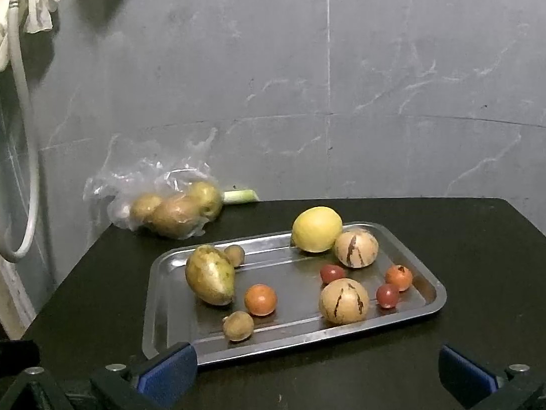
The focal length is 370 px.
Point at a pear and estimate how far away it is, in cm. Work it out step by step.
Pixel: (209, 275)
Edge pixels: (209, 304), (210, 246)
Apparent span = √((210 − 209)² + (304 − 246)²) = 58 px
Physical span ≈ 5.5 cm
Depth = focal length × physical span / apparent span = 370 × 5.5 / 58 = 35.1 cm
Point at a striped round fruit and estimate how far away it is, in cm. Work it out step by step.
Pixel: (356, 249)
Edge pixels: (340, 234), (373, 262)
Apparent span = √((373 − 340)² + (262 − 234)²) = 43 px
Physical span ≈ 4.6 cm
Depth = focal length × physical span / apparent span = 370 × 4.6 / 43 = 39.6 cm
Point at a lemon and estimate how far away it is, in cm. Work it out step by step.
Pixel: (317, 229)
Edge pixels: (303, 251), (329, 207)
Apparent span = √((329 − 303)² + (251 − 207)²) = 51 px
Physical span ≈ 5.7 cm
Depth = focal length × physical span / apparent span = 370 × 5.7 / 51 = 41.4 cm
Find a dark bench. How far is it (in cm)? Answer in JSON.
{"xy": [514, 271], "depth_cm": 39.8}
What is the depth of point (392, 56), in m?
0.486
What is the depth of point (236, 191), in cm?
57.7
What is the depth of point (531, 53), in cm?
46.8
